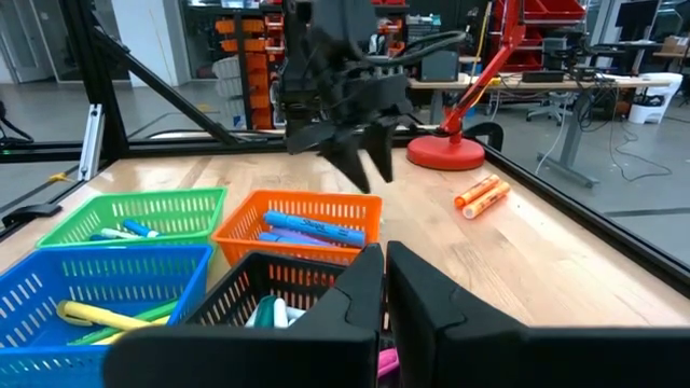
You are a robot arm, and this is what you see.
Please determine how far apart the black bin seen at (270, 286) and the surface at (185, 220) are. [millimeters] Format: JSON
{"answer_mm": 172}
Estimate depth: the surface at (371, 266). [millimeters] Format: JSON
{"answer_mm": 86}
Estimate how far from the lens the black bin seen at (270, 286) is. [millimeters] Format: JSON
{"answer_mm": 306}
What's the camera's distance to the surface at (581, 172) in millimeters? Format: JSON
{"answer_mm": 2595}
